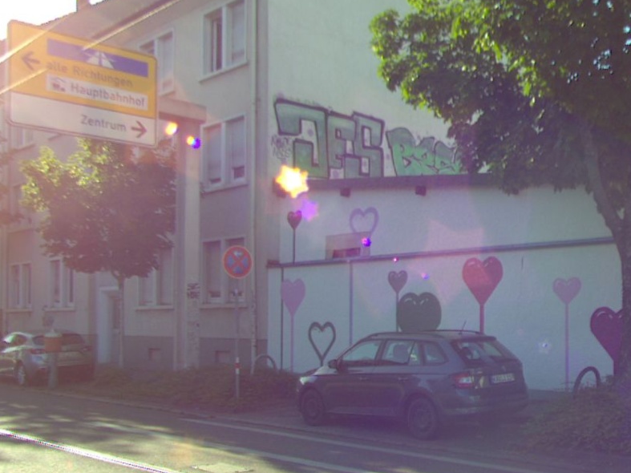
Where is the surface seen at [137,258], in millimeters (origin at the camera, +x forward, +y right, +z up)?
(20363, -4112, -551)

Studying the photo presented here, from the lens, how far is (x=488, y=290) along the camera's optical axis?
14.8m

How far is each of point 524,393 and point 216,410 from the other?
6.56 m

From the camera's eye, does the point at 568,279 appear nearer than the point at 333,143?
Yes

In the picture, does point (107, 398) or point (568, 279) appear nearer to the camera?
point (568, 279)

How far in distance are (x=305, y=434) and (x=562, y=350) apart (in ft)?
15.1

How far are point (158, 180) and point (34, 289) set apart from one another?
1452 cm

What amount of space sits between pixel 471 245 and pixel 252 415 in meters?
5.25

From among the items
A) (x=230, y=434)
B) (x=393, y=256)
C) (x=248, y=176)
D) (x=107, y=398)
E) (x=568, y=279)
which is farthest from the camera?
(x=248, y=176)

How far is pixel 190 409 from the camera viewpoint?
16106 millimetres

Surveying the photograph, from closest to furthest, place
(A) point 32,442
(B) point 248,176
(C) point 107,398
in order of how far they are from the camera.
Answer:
(A) point 32,442, (C) point 107,398, (B) point 248,176

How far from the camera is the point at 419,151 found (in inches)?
957

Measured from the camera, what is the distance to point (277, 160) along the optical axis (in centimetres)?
2126

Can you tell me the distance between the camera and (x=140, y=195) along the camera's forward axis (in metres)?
20.0

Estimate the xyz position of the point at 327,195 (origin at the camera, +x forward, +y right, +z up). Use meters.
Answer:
(19.55, 0.34, 0.95)

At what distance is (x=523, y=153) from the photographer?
10.7 meters

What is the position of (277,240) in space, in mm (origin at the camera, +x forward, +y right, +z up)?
(20963, -895, -120)

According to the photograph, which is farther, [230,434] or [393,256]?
[393,256]

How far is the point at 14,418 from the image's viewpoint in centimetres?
1461

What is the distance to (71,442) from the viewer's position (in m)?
11.2

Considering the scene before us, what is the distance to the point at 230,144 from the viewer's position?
22.8 metres

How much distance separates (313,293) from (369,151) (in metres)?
5.66

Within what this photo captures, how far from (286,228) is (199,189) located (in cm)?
234
